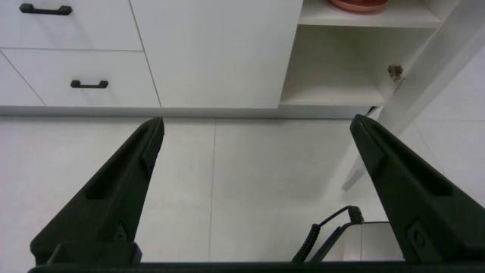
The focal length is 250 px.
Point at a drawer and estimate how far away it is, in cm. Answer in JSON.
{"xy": [49, 68], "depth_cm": 62.0}
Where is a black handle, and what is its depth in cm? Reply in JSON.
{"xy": [101, 86], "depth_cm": 64.9}
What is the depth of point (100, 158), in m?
0.75
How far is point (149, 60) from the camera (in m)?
0.60
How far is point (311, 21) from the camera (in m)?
0.56
